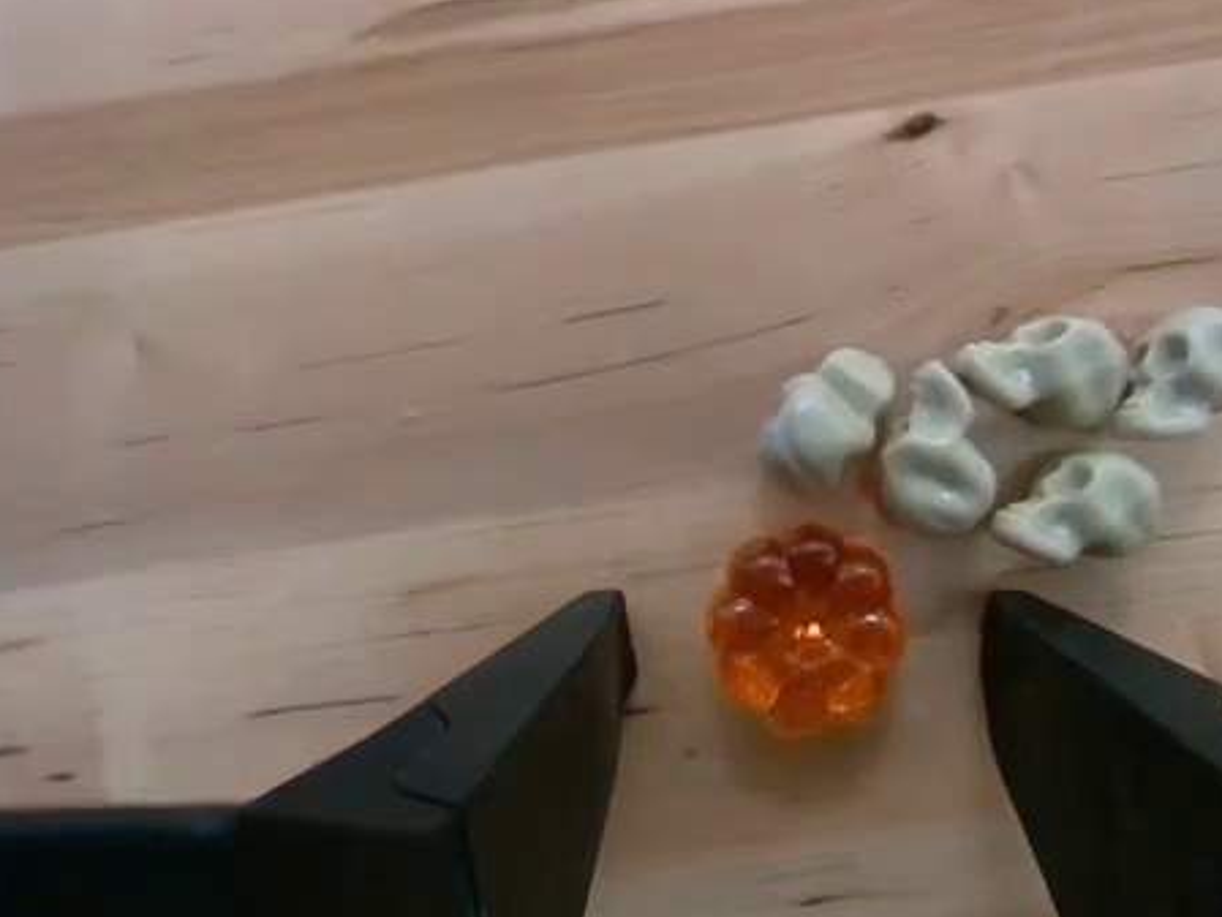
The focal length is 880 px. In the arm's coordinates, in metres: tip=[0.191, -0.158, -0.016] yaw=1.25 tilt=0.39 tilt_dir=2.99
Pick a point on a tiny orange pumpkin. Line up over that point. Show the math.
Tiny orange pumpkin: pixel (801, 629)
Going straight down, the gripper lands at: (815, 618)
Error right in the image ≈ -0.001 m
Error up in the image ≈ 0.001 m
Image right, in the arm's axes = (cos(yaw), sin(yaw)) = (cos(1.25), sin(1.25)) = (0.315, 0.949)
Image up, in the arm's axes = (-sin(yaw), cos(yaw)) = (-0.949, 0.315)
Move = error right * image right + error up * image up = -0.001 * (0.315, 0.949) + 0.001 * (-0.949, 0.315) = (-0.001, -0.001) m
Target = tip + move = (0.191, -0.158) + (-0.001, -0.001) = (0.190, -0.159) m
Length of the move = sqrt((-0.001)^2 + (-0.001)^2) = 0.001 m
Lined up before the move (within 0.02 m)? 0.001 < 0.02, so yes
